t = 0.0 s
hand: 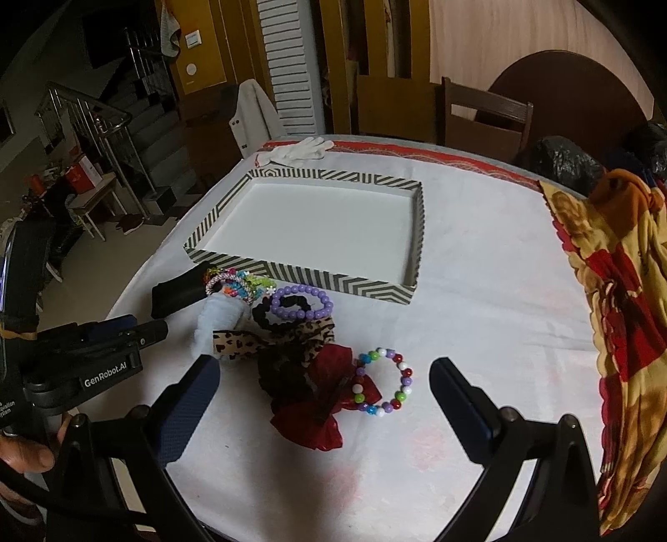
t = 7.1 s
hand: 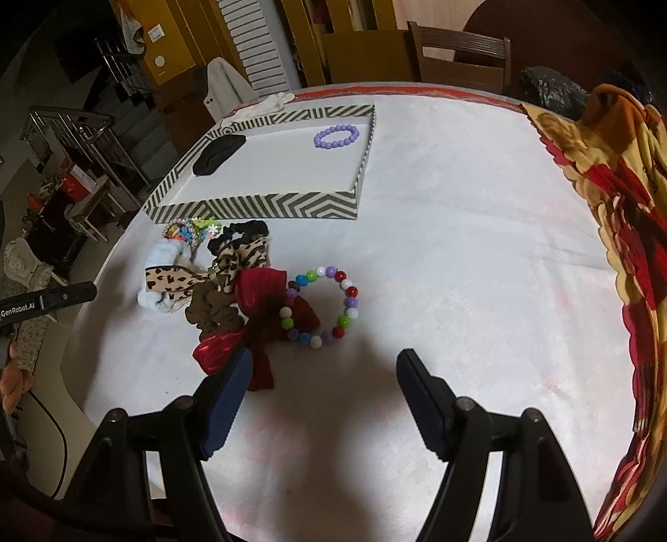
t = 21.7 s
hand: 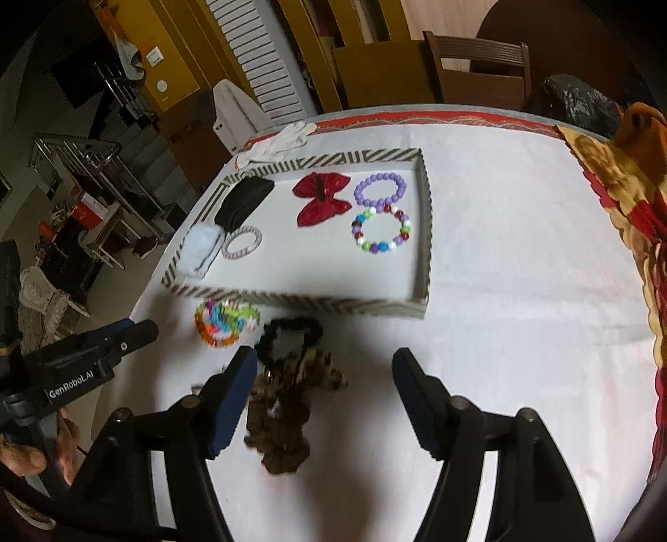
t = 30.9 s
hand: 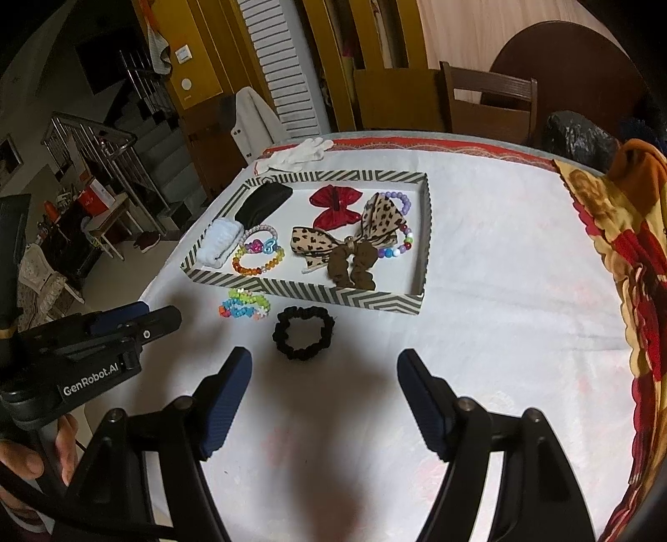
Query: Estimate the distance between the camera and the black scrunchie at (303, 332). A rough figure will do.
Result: Roughly 269 mm
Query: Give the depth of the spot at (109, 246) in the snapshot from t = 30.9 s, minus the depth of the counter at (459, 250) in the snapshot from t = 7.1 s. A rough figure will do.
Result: 1898 mm
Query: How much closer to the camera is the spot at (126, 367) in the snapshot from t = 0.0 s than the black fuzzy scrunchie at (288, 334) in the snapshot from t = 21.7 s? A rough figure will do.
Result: 130 mm
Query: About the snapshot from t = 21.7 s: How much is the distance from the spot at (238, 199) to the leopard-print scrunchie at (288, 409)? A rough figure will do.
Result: Roughly 298 mm
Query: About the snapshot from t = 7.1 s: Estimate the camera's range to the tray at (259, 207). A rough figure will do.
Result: Roughly 262 mm
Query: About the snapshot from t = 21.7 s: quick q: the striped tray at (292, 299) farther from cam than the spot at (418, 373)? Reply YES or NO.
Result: YES
